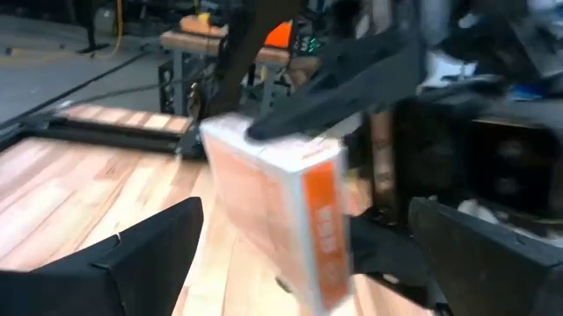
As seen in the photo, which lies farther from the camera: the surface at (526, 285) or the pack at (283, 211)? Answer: the pack at (283, 211)
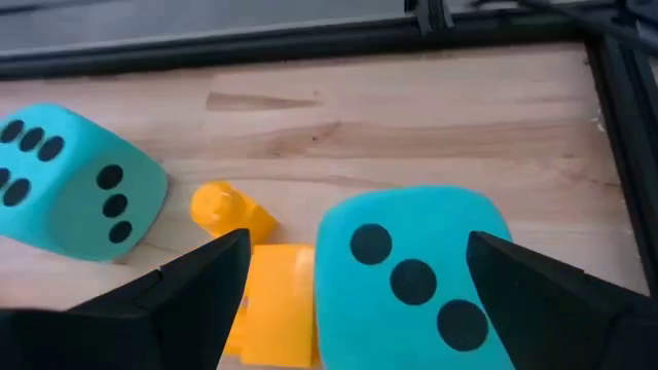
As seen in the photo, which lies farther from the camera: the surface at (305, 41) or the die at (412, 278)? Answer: the surface at (305, 41)
